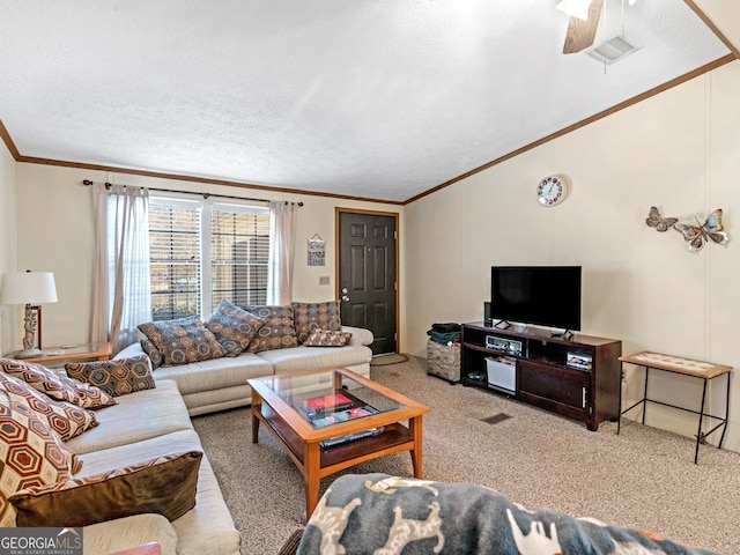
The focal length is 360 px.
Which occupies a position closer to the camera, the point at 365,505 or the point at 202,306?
the point at 365,505

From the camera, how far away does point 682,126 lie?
2.83 meters

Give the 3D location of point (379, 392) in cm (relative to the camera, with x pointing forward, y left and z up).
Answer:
(253, -7, -80)

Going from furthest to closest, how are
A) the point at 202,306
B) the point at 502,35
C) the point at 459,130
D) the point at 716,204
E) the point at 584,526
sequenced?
the point at 202,306, the point at 459,130, the point at 716,204, the point at 502,35, the point at 584,526

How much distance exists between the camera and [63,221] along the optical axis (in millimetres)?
3543

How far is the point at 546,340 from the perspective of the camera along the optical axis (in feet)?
10.6

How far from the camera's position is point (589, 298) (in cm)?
342

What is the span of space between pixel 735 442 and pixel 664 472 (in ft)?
2.55

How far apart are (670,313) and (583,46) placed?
2192 mm

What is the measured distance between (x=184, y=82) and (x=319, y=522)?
8.84 ft

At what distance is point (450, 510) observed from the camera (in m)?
0.63

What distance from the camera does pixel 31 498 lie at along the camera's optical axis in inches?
35.1

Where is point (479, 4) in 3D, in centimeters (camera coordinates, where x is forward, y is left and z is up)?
(200, -60, 151)

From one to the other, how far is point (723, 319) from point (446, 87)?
2.65m

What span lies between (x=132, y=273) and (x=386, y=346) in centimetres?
342

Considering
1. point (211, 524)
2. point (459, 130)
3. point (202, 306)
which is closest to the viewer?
point (211, 524)

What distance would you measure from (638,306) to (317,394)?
2.77m

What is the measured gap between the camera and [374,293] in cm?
543

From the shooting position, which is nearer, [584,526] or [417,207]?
[584,526]

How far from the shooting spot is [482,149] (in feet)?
12.9

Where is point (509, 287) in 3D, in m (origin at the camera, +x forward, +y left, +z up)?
(3.74, -1.43, -0.10)

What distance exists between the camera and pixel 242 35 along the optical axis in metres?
2.03

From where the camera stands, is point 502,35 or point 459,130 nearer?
point 502,35
